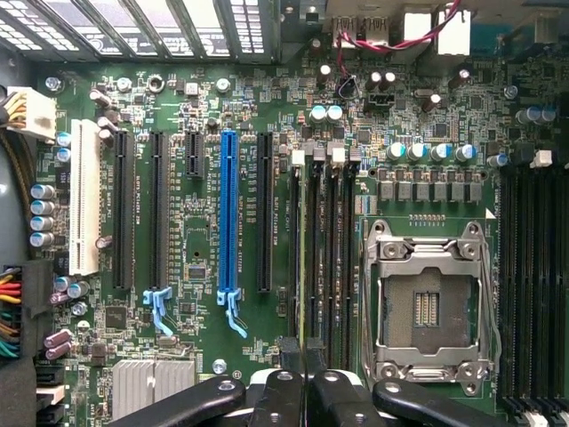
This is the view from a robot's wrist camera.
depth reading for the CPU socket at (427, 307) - 20.3 centimetres
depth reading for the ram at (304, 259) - 20.3 centimetres
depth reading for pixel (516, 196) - 20.5 centimetres
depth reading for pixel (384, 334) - 20.2 centimetres
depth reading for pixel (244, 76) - 20.6 centimetres
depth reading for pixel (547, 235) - 20.4 centimetres
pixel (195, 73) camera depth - 20.5 centimetres
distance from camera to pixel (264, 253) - 20.1 centimetres
